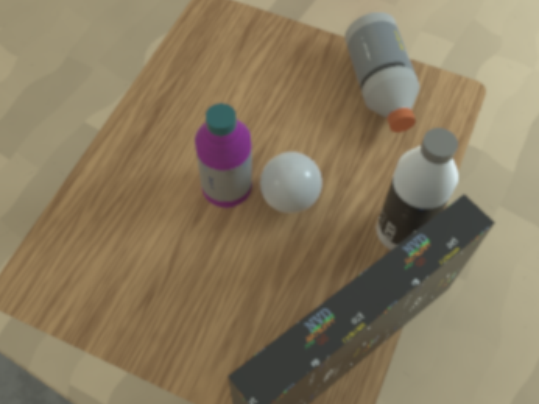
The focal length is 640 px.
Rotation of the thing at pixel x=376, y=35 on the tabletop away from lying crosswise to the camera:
79°
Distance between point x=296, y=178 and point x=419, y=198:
13.3 cm
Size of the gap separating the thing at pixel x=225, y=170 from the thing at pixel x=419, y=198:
14.5 cm
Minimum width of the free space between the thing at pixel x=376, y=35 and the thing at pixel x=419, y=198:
8.6 cm
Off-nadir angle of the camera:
29°
